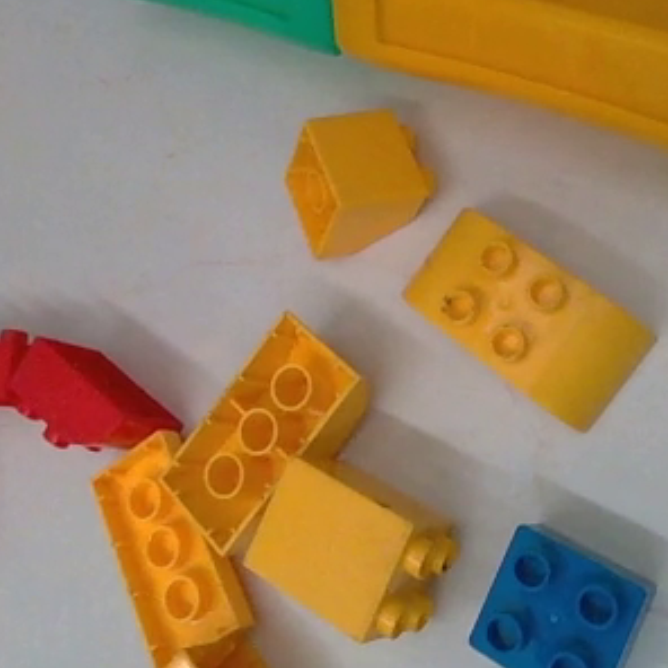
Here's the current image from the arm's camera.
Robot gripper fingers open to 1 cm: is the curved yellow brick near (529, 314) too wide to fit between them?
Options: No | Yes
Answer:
Yes
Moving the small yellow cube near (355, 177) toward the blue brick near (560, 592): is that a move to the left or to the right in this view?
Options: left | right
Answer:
right
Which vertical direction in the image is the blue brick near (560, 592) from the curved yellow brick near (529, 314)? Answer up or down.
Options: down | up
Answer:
down
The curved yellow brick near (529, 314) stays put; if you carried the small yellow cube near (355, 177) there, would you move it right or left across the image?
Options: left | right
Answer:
right
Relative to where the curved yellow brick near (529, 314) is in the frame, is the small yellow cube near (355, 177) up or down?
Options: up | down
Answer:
up
